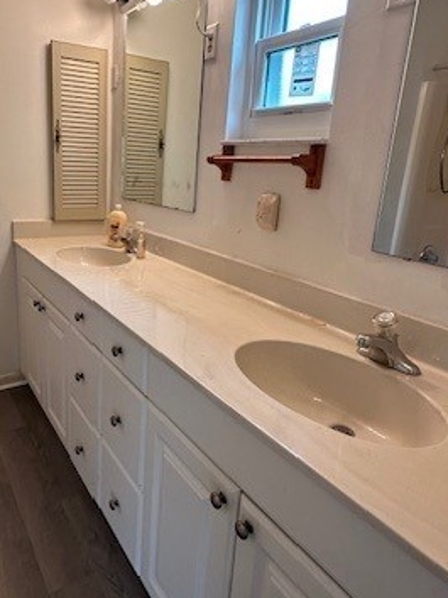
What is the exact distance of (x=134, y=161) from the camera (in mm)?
1990

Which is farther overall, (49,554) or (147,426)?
(49,554)

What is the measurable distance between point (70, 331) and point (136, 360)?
0.52 metres

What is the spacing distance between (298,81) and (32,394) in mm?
1879

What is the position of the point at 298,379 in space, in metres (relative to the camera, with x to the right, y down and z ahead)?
(0.17, 0.19, 1.11)

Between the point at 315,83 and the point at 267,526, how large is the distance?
1133 mm

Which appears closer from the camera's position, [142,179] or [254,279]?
[254,279]

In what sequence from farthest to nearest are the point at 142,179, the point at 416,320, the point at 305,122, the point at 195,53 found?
1. the point at 142,179
2. the point at 195,53
3. the point at 305,122
4. the point at 416,320

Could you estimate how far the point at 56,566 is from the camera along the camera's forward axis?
1292 millimetres

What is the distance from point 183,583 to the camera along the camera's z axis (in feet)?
3.32

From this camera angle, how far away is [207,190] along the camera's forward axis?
5.19ft

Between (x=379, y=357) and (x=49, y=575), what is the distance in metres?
1.13

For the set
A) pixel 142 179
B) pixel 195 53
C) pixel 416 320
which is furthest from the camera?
pixel 142 179

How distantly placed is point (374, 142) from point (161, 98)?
1042 mm

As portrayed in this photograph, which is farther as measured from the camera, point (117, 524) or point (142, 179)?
point (142, 179)

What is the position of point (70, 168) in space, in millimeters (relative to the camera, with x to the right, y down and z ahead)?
(-780, -664, 2044)

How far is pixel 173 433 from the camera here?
0.98 meters

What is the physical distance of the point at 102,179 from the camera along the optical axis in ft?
7.12

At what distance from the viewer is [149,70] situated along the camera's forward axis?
1824mm

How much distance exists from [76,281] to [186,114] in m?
0.78

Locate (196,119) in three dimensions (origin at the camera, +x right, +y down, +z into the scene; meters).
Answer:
(-0.11, -0.68, 1.58)

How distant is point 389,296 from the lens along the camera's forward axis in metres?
1.11

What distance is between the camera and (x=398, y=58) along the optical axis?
1.02m
